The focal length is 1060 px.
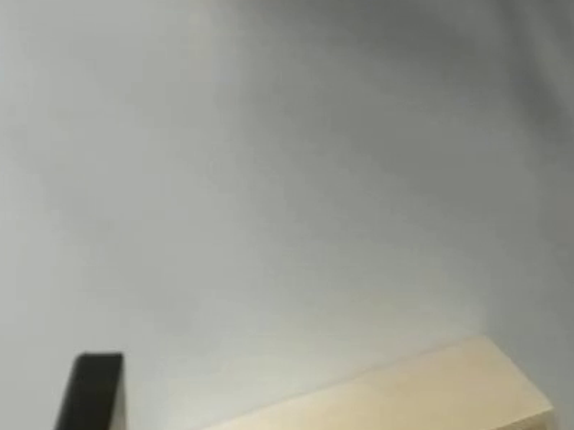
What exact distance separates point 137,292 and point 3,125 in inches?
2.94

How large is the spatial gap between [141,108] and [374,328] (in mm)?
120

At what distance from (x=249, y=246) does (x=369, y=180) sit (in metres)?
0.048

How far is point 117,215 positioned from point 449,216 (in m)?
0.119

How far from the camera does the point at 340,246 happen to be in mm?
378

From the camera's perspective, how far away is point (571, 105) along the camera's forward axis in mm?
378

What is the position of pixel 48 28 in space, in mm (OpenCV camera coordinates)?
(-76, -59, 332)

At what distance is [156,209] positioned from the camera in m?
0.360

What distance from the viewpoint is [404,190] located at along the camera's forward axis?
1.233ft

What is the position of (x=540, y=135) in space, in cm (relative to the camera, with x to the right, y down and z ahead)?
(8.8, -2.7, 37.9)

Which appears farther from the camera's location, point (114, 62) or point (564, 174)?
point (564, 174)

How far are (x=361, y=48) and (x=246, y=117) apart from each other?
4.4 centimetres

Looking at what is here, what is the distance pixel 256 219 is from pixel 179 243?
0.093 ft

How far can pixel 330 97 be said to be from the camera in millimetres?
359

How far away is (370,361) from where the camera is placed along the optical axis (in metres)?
0.397

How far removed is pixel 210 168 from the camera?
0.359m

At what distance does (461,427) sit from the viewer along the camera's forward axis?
359 millimetres

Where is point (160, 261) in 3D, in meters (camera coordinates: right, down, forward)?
(-0.045, 0.016, 0.366)

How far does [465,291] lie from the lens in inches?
15.54
